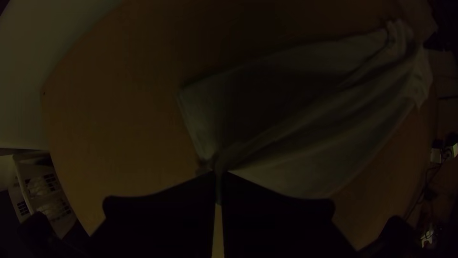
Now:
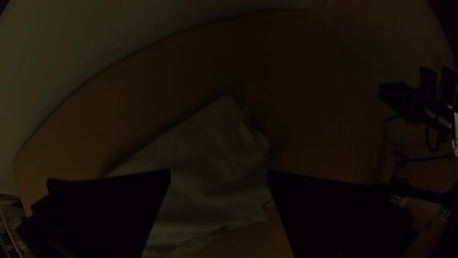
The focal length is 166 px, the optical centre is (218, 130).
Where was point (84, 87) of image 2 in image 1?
out of view
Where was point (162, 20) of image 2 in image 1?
out of view
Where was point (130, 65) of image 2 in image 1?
out of view
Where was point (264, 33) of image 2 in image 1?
out of view
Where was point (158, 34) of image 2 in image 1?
out of view
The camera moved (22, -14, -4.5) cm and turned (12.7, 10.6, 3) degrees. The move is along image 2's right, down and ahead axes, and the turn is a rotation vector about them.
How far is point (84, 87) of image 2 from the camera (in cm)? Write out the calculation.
Same point in image 1: out of view, so can't triangulate
Depth ≈ 26.6 cm
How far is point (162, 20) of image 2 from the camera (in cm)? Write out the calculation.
Same point in image 1: out of view, so can't triangulate
Depth ≈ 29.9 cm
